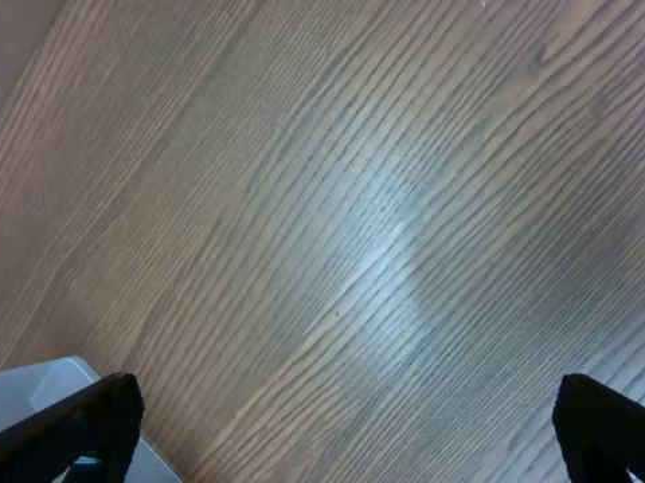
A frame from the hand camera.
**Question:** Can you tell how far the surface at <452, 260> is from the camera?
A. 46.8 centimetres
B. 31.9 centimetres
**Answer:** B. 31.9 centimetres

**Question:** Can you tell how far the surface at <329, 434> is from the camera?
A. 8.9 centimetres
B. 35.3 centimetres
C. 17.7 centimetres
**Answer:** B. 35.3 centimetres

**Question:** Can you tell how far the surface at <63, 113> is from the camera?
A. 65.9 centimetres
B. 42.3 centimetres
**Answer:** B. 42.3 centimetres

**Question:** Can you tell how far the surface at <195, 136> is from the camera?
A. 23.0 centimetres
B. 38.0 centimetres
**Answer:** B. 38.0 centimetres

